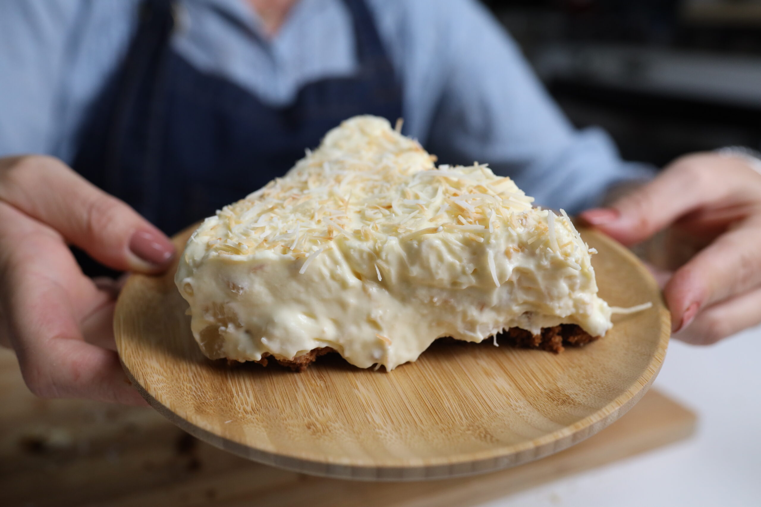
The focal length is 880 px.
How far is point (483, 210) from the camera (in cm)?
30.3
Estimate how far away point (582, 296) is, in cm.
31.2
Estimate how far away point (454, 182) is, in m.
0.324
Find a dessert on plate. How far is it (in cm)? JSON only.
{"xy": [385, 259], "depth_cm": 30.0}
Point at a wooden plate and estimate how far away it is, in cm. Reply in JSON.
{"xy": [399, 401], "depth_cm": 29.1}
